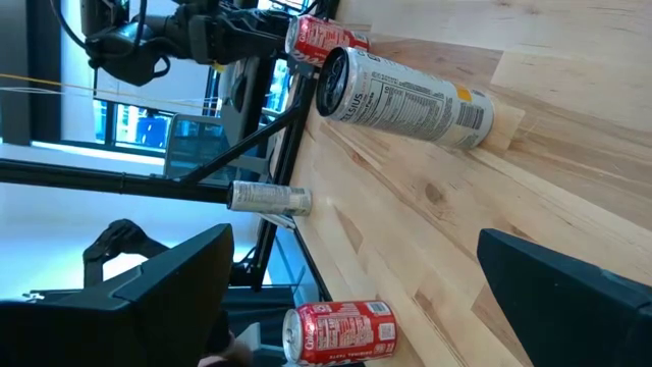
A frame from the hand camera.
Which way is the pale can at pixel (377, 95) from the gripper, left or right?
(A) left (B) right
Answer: (B) right
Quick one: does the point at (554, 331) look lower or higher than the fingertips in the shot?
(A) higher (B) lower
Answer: (B) lower
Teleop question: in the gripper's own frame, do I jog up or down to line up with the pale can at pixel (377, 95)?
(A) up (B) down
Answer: (A) up
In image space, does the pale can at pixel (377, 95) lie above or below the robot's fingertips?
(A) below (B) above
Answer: (B) above
